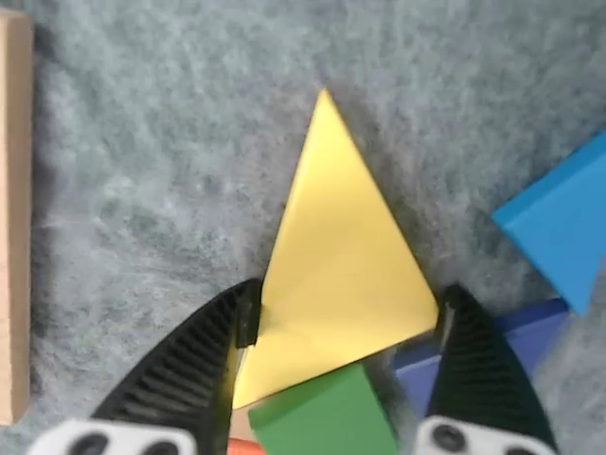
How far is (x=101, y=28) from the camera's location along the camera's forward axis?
3.50 inches

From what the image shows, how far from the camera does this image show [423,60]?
0.292 feet

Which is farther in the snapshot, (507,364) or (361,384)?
(361,384)

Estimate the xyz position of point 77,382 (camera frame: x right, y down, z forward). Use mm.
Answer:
(-71, 51, 139)

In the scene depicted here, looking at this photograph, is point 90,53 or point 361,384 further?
point 361,384

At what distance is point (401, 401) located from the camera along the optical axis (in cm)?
13.7

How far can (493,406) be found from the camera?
0.081 m

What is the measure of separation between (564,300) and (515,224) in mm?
28

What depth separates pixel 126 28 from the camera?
0.291 feet

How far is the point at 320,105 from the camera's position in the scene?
90mm

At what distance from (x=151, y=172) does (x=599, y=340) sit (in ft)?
0.427

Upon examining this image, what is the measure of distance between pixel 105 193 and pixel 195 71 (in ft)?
0.127

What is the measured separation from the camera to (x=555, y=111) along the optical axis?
0.304 ft

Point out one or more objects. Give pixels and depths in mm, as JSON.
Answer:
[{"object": "yellow triangle", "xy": [341, 266], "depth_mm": 105}]

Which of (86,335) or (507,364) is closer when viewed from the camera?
(507,364)

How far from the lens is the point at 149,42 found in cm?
9.0

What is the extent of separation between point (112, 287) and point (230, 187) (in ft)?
0.155

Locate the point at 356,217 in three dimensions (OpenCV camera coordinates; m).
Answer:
(0.013, -0.001, 0.099)
